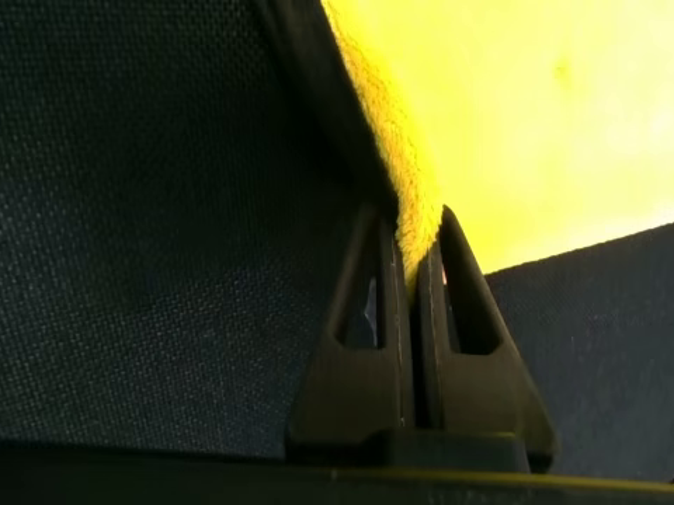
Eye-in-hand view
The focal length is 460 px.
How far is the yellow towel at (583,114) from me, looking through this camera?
Relative to the camera, the yellow towel at (583,114) sits at a depth of 17.2 centimetres.

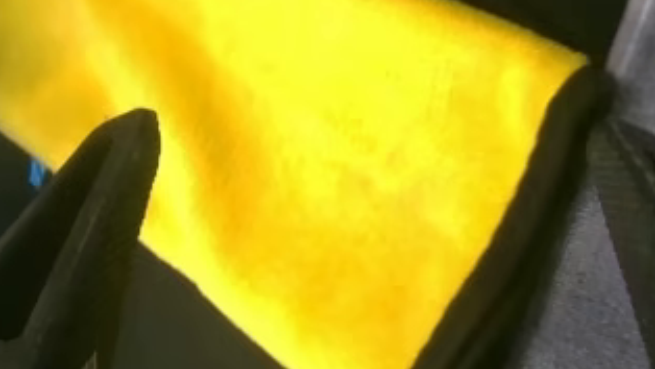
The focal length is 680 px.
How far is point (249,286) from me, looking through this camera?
Relative to the camera, point (249,286) sits at a depth of 24.5 centimetres.

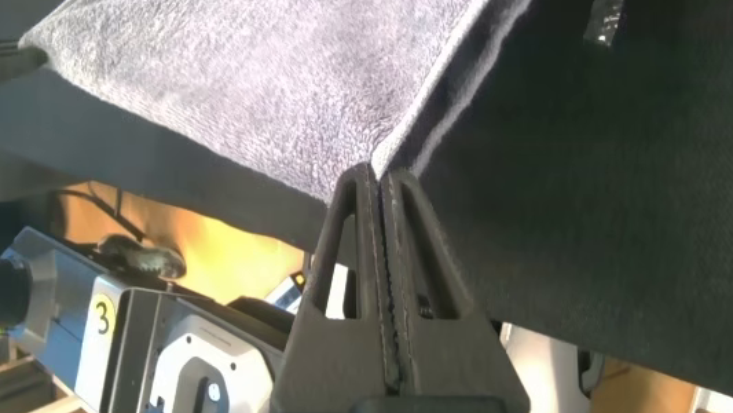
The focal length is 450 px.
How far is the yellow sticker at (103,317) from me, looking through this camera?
Relative to the camera, the yellow sticker at (103,317) sits at a depth of 45.8 centimetres.

